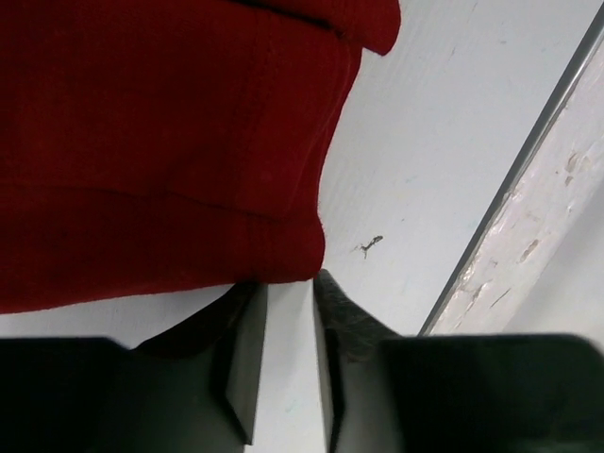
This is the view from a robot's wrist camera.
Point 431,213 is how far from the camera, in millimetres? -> 181 mm.
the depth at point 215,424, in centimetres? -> It's roughly 7.1 cm from the lens.
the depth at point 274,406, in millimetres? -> The depth is 195 mm.
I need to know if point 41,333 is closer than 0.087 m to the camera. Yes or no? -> no
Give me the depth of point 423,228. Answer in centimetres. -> I'd estimate 18.3 cm.
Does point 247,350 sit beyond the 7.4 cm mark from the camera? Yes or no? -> yes
